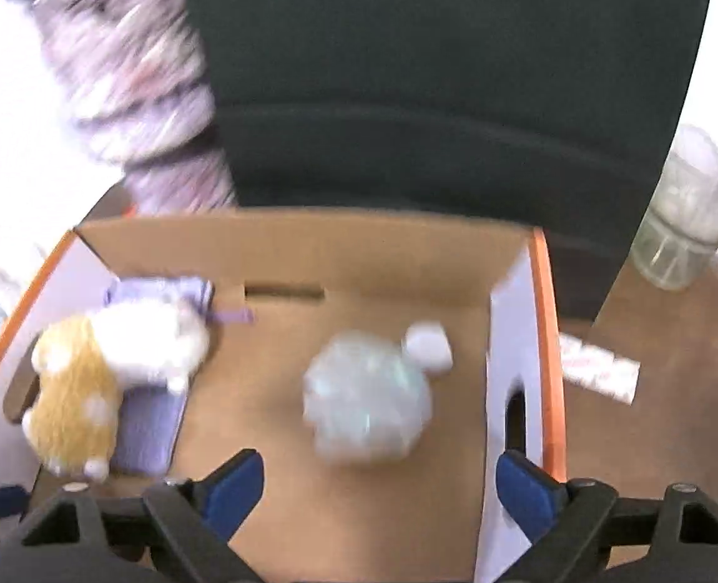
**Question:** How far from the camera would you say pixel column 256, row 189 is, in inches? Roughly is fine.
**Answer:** Roughly 12 inches.

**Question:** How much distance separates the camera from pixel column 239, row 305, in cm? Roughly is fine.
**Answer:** 31 centimetres from the camera.

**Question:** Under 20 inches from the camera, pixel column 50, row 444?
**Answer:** Yes.

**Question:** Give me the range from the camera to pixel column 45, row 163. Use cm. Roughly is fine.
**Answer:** Close to 52 centimetres.

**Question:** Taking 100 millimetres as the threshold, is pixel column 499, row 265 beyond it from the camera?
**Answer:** Yes.

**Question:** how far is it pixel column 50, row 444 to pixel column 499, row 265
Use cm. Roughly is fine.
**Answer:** approx 27 centimetres

